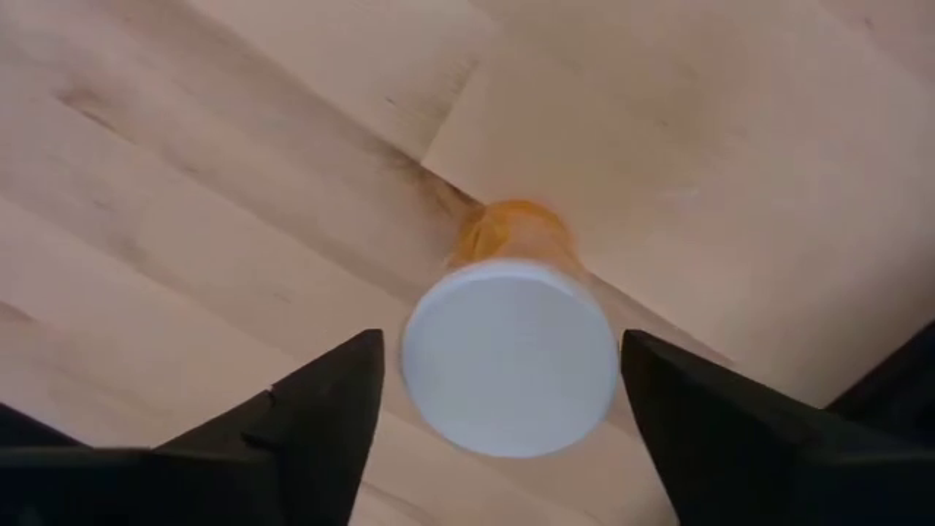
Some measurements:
1. What's the minimum gripper opening that fits around the white cap?
About 4 cm
2. For this image, determine the depth of the white cap.
About 10 cm
